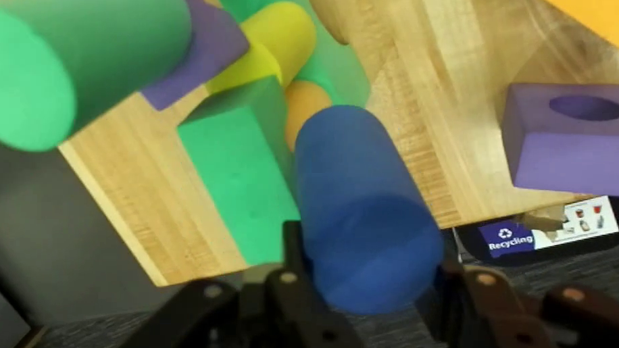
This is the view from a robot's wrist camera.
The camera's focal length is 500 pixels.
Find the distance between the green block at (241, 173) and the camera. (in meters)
0.205 metres.

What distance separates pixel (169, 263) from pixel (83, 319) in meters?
2.206 metres.

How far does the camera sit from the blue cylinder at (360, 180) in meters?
0.158 metres.

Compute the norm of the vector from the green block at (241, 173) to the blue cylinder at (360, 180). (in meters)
0.065 metres.

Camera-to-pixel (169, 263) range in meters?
0.522 metres.

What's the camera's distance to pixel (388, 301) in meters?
0.149 metres.

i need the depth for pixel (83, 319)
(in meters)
2.387 metres.

